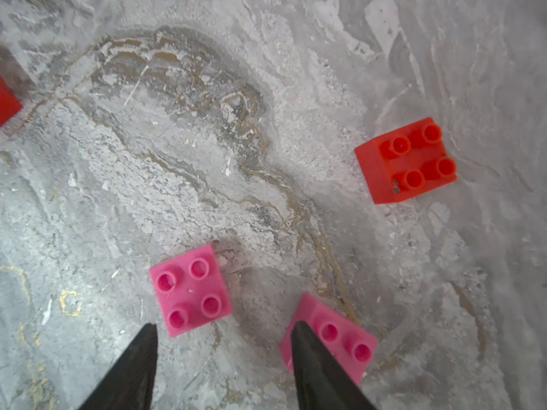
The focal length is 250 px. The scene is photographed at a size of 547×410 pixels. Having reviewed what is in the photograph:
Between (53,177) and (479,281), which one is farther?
(479,281)

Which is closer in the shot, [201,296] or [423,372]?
[201,296]

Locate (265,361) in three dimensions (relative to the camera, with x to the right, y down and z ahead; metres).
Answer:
(-0.006, 0.078, 0.139)

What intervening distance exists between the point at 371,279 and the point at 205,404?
0.358 feet

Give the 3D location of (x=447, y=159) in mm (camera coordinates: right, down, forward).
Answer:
(80, -21, 136)

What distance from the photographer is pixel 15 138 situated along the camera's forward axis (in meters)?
0.120

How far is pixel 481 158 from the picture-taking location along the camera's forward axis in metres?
0.167

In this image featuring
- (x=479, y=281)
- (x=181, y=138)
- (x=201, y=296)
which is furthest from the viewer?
(x=479, y=281)

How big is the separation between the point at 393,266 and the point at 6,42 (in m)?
0.260

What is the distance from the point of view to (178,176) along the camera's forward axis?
0.136 meters

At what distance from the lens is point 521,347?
163mm

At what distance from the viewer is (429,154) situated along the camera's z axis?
0.460ft

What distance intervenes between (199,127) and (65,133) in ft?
0.258

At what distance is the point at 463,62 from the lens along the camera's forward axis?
0.169 m

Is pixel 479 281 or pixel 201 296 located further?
pixel 479 281

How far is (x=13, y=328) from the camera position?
116 millimetres

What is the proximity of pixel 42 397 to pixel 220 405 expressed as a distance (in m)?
0.096

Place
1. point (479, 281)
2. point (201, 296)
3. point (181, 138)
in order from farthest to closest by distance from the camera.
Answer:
point (479, 281) → point (181, 138) → point (201, 296)

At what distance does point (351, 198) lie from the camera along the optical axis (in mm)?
152

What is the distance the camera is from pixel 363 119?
0.156 m

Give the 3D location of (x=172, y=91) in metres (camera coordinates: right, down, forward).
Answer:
(-0.060, -0.063, 0.138)

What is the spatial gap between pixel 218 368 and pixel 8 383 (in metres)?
0.114

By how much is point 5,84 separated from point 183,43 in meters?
0.108
